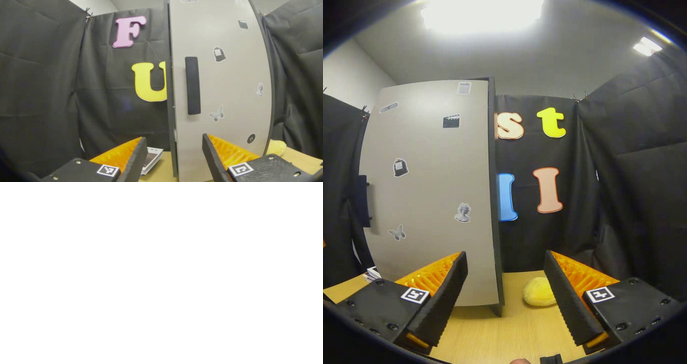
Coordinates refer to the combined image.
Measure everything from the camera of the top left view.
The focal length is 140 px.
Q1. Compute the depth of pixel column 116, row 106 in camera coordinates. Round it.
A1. 0.99 metres.

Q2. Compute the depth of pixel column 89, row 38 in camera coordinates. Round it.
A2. 1.01 metres.

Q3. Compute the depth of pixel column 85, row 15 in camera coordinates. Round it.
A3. 0.98 metres.

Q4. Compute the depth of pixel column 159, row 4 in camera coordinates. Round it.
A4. 2.24 metres.

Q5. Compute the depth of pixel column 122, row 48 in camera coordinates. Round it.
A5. 1.03 metres.

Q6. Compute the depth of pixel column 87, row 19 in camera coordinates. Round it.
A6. 1.02 metres.

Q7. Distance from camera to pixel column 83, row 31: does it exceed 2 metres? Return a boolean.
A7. False

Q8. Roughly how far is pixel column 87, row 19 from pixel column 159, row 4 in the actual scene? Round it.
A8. 1.88 metres.

